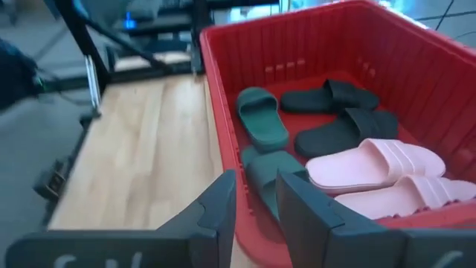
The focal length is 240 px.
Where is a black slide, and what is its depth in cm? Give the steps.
Position in the image: (339, 96)
Edge pixels: (282, 96), (376, 96)
Size in pixels = 376 - 282 = 94 px
Actual size ≈ 23.0 cm
Distance = focal length * actual size / size in pixels = 240 * 23.0 / 94 = 58.7 cm
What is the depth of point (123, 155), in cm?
59.8
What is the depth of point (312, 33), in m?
0.637
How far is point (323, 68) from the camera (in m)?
0.716
